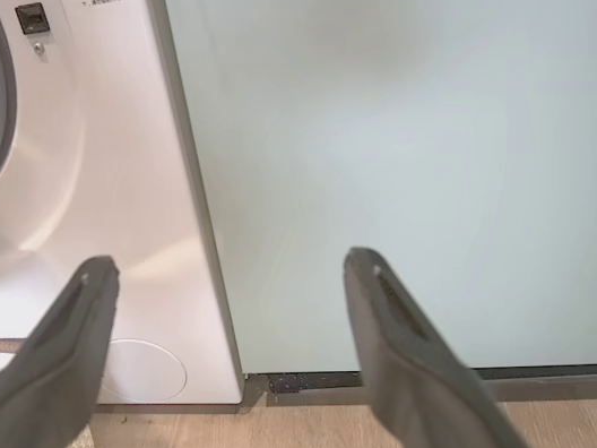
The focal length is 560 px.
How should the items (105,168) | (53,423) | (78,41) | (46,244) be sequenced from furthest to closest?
(46,244) → (105,168) → (78,41) → (53,423)

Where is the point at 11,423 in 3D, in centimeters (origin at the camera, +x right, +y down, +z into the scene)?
(-3.6, 2.5, 6.6)

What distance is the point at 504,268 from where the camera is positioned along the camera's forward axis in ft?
1.701

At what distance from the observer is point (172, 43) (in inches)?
15.86

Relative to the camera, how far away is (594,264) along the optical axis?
51.9 centimetres

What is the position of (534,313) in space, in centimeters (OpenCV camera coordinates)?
(22.0, 8.5, 55.3)

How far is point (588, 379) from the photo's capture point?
674 millimetres

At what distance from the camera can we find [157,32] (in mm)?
386

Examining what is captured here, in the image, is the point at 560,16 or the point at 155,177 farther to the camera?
the point at 155,177

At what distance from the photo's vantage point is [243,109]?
0.419m

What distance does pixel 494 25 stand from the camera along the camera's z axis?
1.281 ft

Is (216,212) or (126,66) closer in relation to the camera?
(126,66)

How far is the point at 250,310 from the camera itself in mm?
546

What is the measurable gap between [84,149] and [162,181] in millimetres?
70

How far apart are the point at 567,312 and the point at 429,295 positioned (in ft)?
0.433

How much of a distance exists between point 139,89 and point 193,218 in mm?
126

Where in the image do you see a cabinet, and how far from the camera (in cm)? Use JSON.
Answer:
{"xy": [473, 75], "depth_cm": 41.0}

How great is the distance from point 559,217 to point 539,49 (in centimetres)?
15.3
